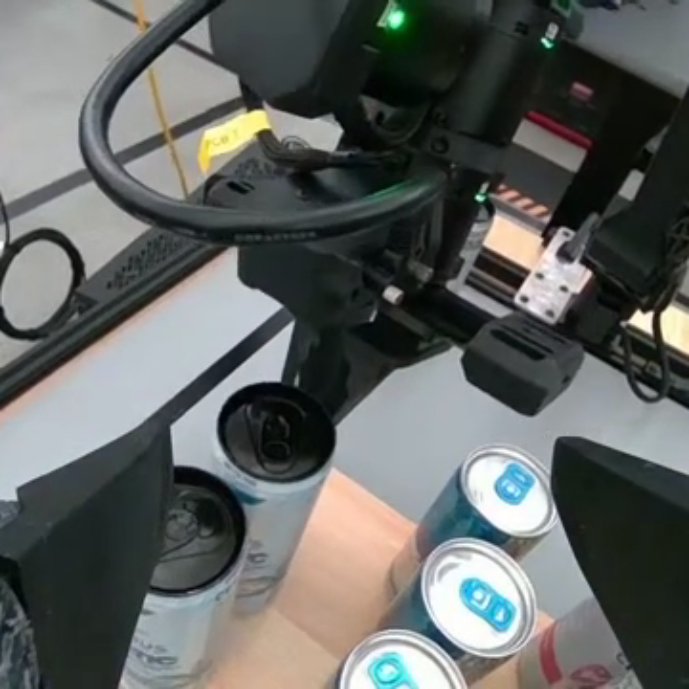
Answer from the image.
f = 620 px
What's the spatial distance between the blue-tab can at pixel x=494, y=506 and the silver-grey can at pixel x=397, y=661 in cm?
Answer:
9.1 cm.
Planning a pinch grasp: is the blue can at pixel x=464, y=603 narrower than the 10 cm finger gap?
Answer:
Yes.
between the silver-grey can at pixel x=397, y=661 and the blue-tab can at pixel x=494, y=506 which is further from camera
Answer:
The blue-tab can.
